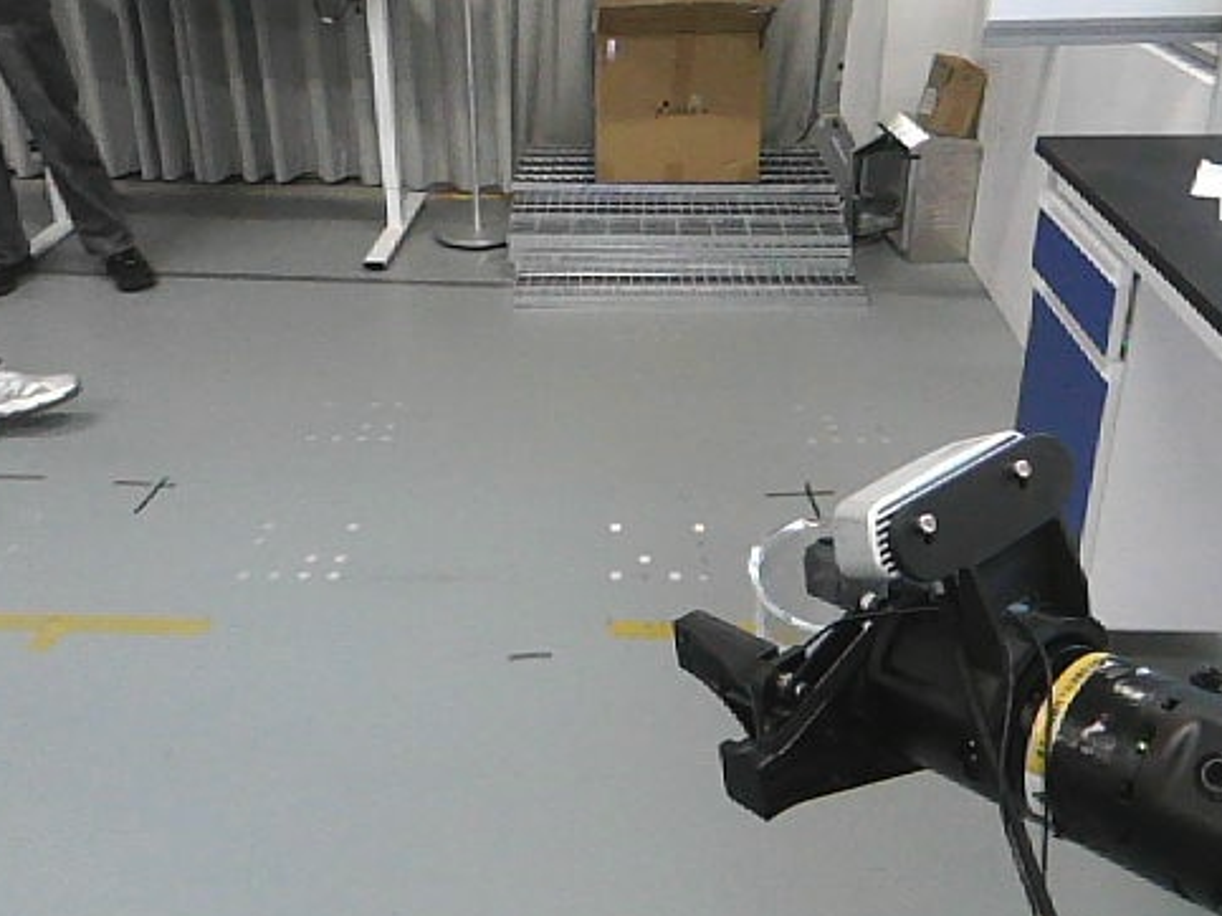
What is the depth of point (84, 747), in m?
1.878
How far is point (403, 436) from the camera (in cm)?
272.1
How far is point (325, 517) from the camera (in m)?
2.436
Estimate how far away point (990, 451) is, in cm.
39.1
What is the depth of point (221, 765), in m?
1.798
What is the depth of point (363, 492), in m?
2.486
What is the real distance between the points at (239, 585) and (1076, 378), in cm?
148.6
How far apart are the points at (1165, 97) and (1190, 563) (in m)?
0.854
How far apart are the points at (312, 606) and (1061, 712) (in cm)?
198.4
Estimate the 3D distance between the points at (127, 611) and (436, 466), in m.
0.731
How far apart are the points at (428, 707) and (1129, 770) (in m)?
1.728
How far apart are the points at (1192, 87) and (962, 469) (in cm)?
202.6
